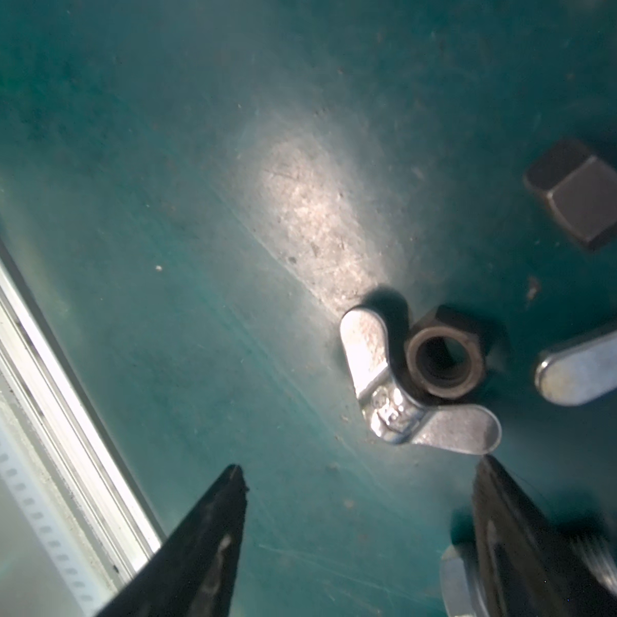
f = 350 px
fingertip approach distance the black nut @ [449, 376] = 2.1 centimeters
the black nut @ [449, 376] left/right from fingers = 3.1 centimeters right
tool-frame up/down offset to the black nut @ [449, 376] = 2.2 centimeters up
